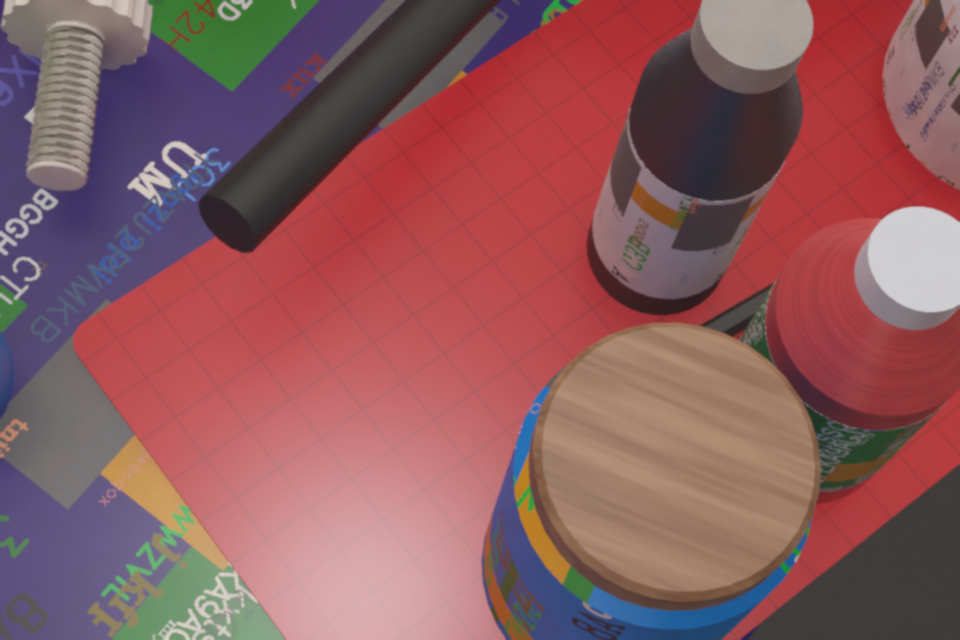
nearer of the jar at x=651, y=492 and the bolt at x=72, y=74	the jar
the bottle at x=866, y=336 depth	0.492 m
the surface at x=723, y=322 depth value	0.601 m
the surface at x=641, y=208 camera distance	0.547 m
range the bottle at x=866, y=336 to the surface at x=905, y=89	0.158 m
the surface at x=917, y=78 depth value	0.609 m
